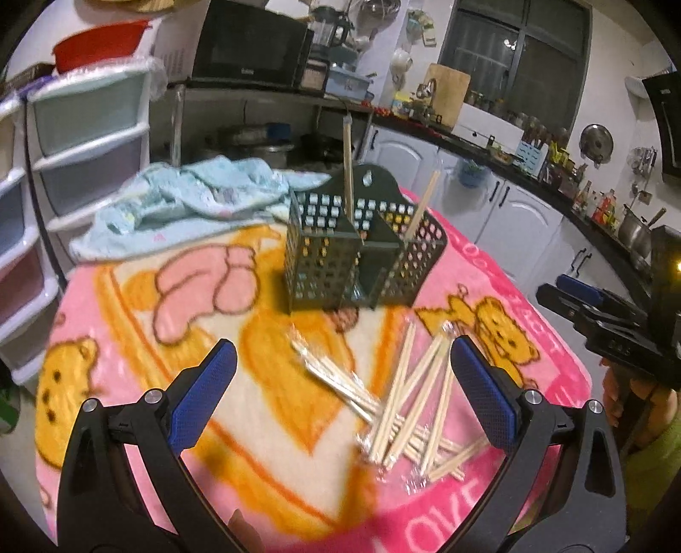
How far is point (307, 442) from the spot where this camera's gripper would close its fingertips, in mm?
126

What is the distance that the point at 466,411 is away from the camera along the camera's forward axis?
23.7cm

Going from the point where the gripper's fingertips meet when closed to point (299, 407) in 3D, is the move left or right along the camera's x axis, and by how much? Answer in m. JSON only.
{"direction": "left", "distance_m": 0.036}

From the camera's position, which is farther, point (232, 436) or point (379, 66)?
point (379, 66)

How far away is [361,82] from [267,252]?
1289 millimetres

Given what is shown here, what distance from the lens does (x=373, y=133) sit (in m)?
1.413

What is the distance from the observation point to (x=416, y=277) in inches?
12.85

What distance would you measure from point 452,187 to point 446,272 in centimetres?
109.8

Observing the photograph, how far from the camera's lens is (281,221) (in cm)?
45.0

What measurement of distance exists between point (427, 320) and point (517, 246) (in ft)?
4.364

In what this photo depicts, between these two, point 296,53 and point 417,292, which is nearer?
point 417,292

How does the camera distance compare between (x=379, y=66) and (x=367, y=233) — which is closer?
(x=367, y=233)

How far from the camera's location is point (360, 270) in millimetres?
306

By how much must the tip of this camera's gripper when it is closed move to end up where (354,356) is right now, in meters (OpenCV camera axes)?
(0.016, 0.057, 0.141)

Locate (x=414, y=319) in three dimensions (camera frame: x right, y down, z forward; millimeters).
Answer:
(100, 65, 339)

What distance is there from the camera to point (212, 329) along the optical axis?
0.251 meters

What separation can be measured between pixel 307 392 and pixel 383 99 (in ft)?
6.307

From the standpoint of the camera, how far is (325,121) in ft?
4.913

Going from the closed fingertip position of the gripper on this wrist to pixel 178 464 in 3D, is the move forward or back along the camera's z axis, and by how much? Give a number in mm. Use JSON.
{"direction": "back", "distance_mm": 88}

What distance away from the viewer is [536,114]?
1265mm

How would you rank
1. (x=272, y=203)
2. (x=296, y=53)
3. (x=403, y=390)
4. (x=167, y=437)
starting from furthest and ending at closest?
1. (x=296, y=53)
2. (x=272, y=203)
3. (x=403, y=390)
4. (x=167, y=437)

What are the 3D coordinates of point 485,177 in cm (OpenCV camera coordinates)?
(77.8, -50.4, 118.6)

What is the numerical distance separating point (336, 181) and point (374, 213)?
6.9cm

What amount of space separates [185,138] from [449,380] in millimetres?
1167

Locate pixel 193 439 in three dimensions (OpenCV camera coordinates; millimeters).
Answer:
(-48, 56, 63)

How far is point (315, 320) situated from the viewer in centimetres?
29.9

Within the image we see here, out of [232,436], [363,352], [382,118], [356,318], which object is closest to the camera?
[232,436]
